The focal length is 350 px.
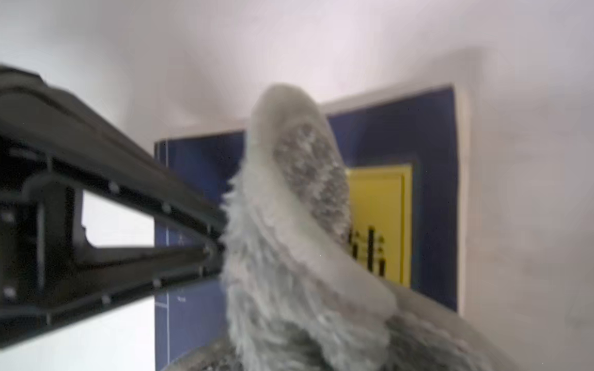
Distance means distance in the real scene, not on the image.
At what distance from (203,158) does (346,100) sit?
0.208ft

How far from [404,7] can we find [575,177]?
0.205 feet

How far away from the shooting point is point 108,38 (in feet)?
0.585

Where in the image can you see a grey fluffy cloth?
[314,345]

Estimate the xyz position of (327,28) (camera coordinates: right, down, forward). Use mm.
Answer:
(10, -47, 119)

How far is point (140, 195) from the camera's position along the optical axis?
0.105m

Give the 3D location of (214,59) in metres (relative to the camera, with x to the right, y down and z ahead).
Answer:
(-0.032, -0.045, 0.143)

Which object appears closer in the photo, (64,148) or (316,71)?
(64,148)

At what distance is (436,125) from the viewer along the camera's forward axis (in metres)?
0.101

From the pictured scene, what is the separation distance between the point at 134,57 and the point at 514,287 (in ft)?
0.569

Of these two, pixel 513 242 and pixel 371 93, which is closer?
pixel 513 242

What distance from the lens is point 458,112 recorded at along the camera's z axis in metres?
0.098

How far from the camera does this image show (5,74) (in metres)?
0.100

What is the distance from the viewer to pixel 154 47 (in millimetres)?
161

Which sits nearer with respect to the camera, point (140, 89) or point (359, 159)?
point (359, 159)

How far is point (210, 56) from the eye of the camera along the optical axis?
5.65 inches

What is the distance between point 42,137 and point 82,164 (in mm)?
10

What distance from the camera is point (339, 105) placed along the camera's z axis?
11.6 centimetres
